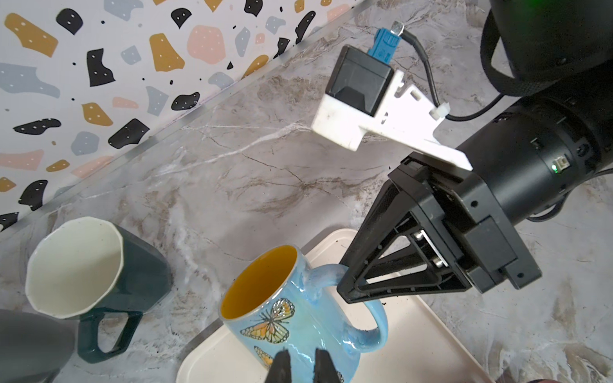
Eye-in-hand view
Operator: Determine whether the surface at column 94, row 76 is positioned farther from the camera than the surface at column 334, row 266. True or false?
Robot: true
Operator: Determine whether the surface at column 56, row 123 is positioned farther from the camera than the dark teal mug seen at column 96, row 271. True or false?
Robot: true
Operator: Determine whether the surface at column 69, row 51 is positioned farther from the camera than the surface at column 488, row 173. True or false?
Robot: true
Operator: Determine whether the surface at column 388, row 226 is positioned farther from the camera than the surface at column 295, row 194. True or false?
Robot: false
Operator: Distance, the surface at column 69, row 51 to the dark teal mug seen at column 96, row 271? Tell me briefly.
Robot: 23.7 cm or so.
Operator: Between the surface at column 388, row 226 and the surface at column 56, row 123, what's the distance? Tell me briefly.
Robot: ~43.1 cm
